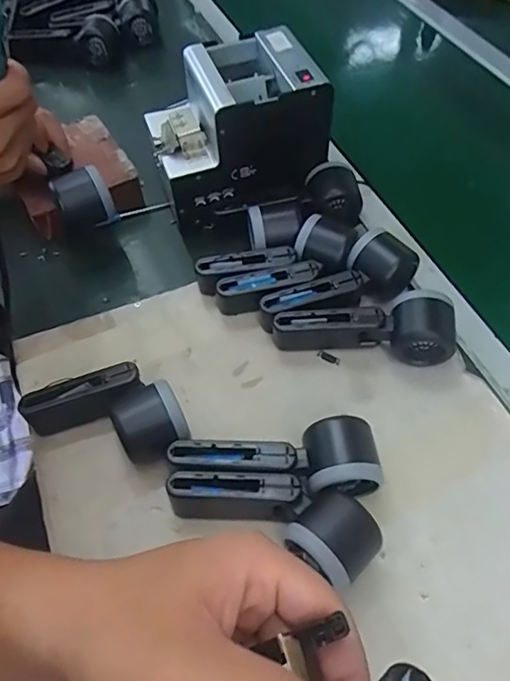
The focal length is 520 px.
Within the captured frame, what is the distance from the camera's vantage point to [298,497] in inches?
15.64

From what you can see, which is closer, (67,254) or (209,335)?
(209,335)

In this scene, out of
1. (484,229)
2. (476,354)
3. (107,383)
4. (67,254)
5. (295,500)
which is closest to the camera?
(295,500)

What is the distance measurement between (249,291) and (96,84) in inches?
21.67

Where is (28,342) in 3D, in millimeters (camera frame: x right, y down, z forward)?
(-230, 3, 532)

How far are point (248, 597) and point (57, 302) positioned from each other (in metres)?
0.45

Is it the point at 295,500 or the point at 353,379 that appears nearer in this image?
the point at 295,500

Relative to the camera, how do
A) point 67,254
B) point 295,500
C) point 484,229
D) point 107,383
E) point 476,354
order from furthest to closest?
point 484,229 > point 67,254 > point 476,354 > point 107,383 > point 295,500

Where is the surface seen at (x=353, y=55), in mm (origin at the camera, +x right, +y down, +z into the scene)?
(272, -786, 1448)

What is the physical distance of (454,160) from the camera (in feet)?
3.04

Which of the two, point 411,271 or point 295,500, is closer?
point 295,500

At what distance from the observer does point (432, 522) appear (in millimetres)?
422

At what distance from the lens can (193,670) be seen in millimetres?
181

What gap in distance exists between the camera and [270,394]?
49.3 cm

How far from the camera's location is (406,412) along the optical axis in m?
0.47

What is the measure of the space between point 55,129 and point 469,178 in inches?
26.61

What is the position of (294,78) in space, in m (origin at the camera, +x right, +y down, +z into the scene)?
(0.040, -0.266, 0.532)

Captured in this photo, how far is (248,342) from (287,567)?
32.3cm

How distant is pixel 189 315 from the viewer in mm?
550

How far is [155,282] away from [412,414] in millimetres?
308

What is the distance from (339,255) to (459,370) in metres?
0.16

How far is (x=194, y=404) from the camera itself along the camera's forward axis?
48.5 centimetres

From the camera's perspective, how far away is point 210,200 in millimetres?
584
